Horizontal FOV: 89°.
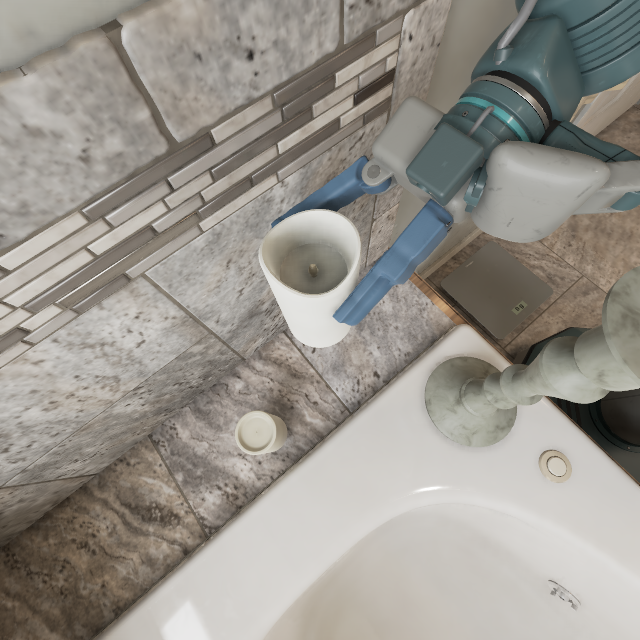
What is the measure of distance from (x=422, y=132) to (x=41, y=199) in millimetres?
261

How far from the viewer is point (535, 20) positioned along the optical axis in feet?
0.629

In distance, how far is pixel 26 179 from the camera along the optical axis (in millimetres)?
204

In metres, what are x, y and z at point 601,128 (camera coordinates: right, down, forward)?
(1.229, -0.836, 1.422)

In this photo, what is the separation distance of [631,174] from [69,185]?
0.350 metres

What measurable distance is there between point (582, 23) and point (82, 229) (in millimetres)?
355

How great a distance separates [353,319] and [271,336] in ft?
1.424

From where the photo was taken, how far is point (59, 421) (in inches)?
16.41

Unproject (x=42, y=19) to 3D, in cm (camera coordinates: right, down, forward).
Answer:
(-14.3, -15.5, 16.8)

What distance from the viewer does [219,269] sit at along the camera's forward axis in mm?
399

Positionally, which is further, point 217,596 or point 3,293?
point 217,596

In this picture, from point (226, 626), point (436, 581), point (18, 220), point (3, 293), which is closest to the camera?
point (18, 220)

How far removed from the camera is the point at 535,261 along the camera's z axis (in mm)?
1270

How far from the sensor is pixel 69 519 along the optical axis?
0.598 metres

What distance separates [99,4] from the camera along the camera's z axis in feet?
0.580

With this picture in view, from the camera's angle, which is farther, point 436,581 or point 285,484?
point 436,581

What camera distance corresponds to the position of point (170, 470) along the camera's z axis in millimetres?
618

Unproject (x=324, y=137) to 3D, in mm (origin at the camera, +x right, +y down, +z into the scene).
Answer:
(5, -194, 346)

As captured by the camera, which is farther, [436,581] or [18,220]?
[436,581]

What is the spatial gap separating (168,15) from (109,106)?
6.3 centimetres

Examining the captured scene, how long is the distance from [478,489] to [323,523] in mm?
260

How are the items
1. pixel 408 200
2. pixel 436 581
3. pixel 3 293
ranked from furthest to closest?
pixel 436 581 > pixel 408 200 > pixel 3 293

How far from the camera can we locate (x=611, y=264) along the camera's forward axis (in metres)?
1.248
